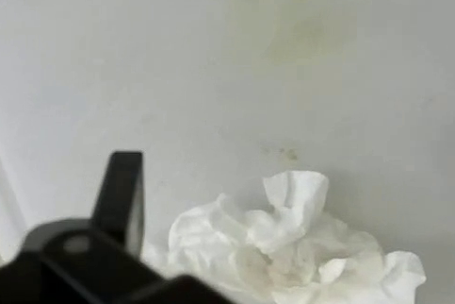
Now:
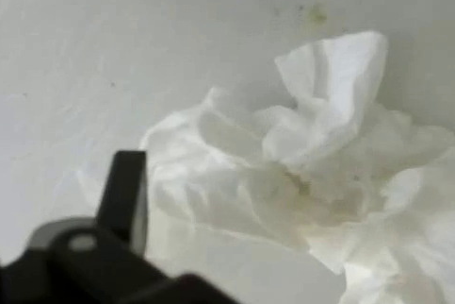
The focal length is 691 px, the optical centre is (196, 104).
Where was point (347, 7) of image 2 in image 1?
[309, 153]
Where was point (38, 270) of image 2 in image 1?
on the gripper
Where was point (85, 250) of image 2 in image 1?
on the gripper
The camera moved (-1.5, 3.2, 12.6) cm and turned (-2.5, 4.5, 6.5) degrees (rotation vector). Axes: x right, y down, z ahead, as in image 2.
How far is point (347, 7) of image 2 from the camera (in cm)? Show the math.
Match in image 1: (309, 153)
Lens distortion: small
With the camera's turn undone = (309, 153) rotated by (2.5, -4.5, -6.5) degrees = (257, 113)
Parallax in y = 113 − 7 = 106 px
Pixels from centre = 113 − 104 = 9 px
Depth = (focal length × move down − pixels from centre × move ahead) / parallax = (691 × 3.2 − 9 × 12.6) / 106 = (2211.2 − 113.4) / 106 = 2097.8 / 106 = 19.8 cm
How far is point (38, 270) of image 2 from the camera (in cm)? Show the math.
Match in image 1: it moves with the camera, so can't triangulate
Estimated depth ≈ 11.4 cm
